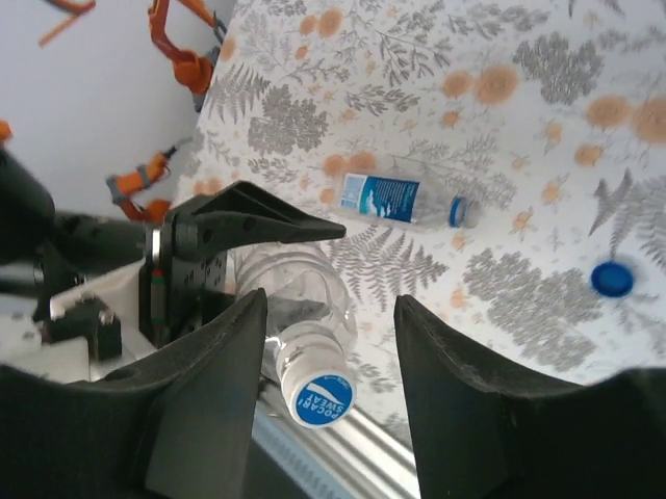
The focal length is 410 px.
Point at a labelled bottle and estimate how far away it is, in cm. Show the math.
Pixel: (401, 198)
Edges: (405, 224), (410, 177)
Apparent size = sqrt((410 - 405)**2 + (224 - 177)**2) = 47 px
Actual size ~ 4.6 cm
Depth = focal length * actual size / apparent size = 410 * 4.6 / 47 = 40.1 cm
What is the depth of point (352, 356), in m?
0.481
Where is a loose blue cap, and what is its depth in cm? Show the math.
Pixel: (612, 278)
Edges: (612, 261), (612, 297)
Apparent size = 297 - 261 = 36 px
Actual size ~ 3.0 cm
Depth = focal length * actual size / apparent size = 410 * 3.0 / 36 = 34.2 cm
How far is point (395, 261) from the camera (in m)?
0.460
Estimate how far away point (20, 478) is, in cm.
3.8
